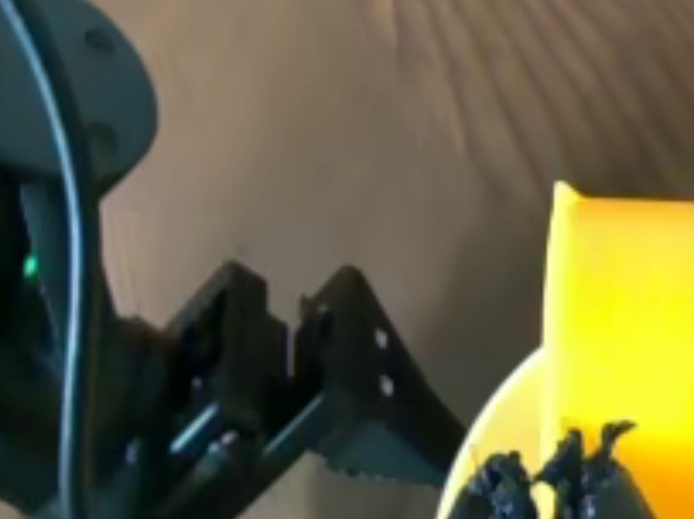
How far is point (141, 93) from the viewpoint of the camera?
0.855 ft

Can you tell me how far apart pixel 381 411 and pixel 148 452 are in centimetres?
6.0

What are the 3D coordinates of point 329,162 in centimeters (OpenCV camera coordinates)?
(-0.5, -4.2, 47.4)

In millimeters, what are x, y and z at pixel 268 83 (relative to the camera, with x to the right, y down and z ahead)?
(-35, -82, 522)

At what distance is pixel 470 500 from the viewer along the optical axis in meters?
0.088

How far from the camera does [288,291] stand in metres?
0.465

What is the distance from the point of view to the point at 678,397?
0.105m

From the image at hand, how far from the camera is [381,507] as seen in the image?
0.393 metres

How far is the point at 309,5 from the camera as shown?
1.712 feet

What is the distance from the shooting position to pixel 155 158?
0.567 meters

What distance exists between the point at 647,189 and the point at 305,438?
144mm

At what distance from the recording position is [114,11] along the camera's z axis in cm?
64.8

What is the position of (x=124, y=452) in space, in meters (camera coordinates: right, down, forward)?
(-0.055, 0.049, 0.300)

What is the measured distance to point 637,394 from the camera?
105 millimetres
